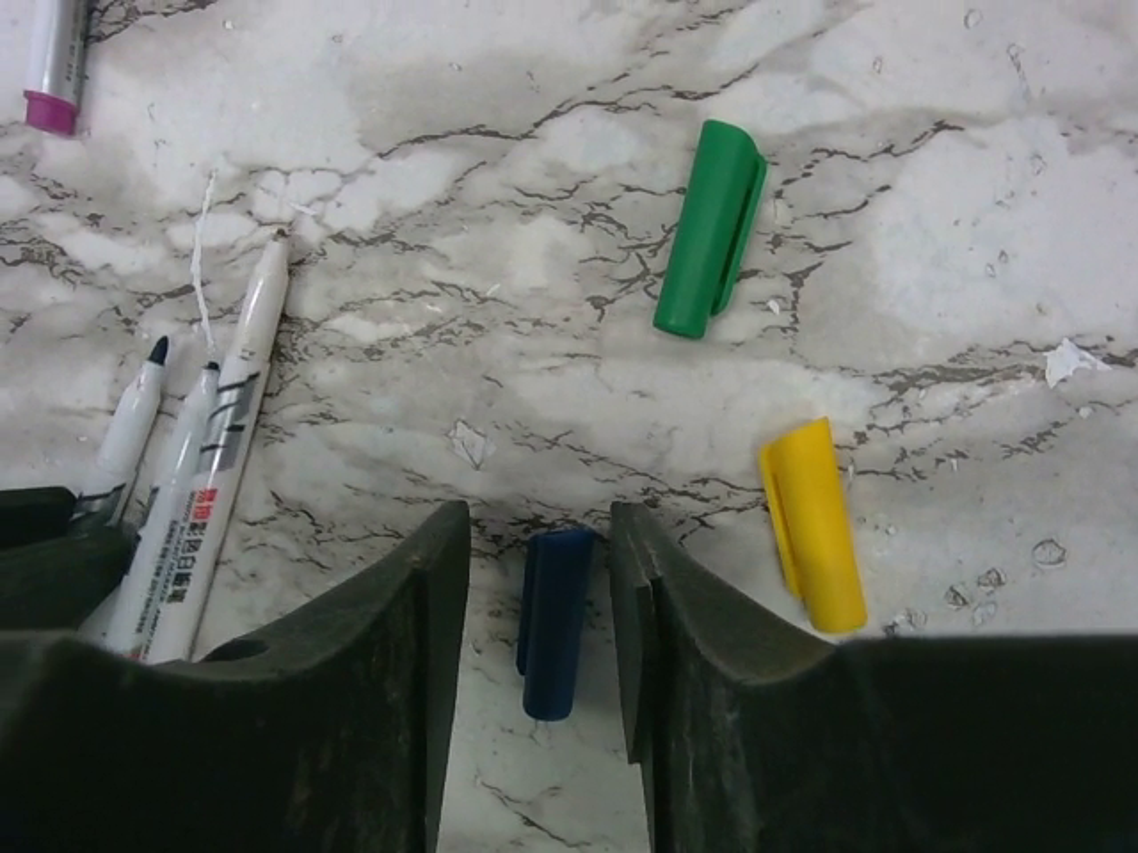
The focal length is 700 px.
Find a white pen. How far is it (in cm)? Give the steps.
Pixel: (242, 381)
Edge pixels: (204, 443), (247, 455)
Size in the image = √((247 − 204)² + (455 − 443)²) = 45 px
Real size ≈ 1.0 cm
Distance = focal length × real size ÷ size in the image = 700 × 1.0 ÷ 45 = 15.6 cm
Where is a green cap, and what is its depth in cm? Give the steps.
Pixel: (729, 169)
Edge pixels: (686, 337), (739, 128)
Size in the image = √((739 − 686)² + (337 − 128)²) = 216 px
Real size ≈ 4.1 cm
Distance = focal length × real size ÷ size in the image = 700 × 4.1 ÷ 216 = 13.3 cm
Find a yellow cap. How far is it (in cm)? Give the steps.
Pixel: (801, 462)
Edge pixels: (792, 432), (832, 632)
Size in the image = √((832 − 792)² + (632 − 432)²) = 204 px
Real size ≈ 4.0 cm
Distance = focal length × real size ÷ size in the image = 700 × 4.0 ÷ 204 = 13.7 cm
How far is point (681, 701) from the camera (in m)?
0.067
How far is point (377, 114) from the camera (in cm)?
16.1
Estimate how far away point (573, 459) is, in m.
0.155
